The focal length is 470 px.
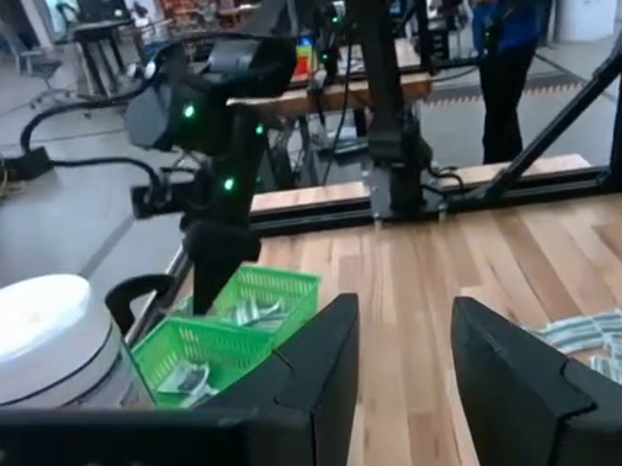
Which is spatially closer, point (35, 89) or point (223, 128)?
point (223, 128)

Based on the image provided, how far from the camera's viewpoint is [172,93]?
41.3 centimetres

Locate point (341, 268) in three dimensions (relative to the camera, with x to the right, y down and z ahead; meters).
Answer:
(0.048, 0.054, 0.716)

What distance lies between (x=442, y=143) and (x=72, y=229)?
2.580 meters

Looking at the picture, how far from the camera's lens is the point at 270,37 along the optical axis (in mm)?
467

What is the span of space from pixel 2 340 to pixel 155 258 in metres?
2.497

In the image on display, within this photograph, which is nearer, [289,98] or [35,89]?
[289,98]

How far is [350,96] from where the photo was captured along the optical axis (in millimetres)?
1809

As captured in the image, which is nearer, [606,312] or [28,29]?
[606,312]

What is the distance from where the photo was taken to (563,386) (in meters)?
0.061

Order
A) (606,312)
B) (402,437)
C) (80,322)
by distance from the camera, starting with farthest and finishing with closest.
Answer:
(606,312) > (402,437) > (80,322)

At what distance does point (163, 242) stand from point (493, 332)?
2968 millimetres

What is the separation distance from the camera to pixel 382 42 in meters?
0.647

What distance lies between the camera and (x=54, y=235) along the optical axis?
3323 millimetres

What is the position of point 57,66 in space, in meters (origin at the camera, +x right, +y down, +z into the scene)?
(-2.690, -1.790, 5.452)

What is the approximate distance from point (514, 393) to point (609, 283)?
1.978 feet

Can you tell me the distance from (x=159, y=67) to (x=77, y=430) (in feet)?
1.415

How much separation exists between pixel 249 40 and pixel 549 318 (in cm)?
45.2

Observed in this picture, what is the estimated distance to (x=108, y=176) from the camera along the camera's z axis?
13.749ft

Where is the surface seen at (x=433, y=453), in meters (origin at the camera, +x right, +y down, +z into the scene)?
(0.112, 0.203, 0.418)

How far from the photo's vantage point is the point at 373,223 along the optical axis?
0.821 meters

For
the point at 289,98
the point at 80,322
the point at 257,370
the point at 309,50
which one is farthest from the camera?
the point at 309,50

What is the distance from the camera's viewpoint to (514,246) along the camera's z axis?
673 mm
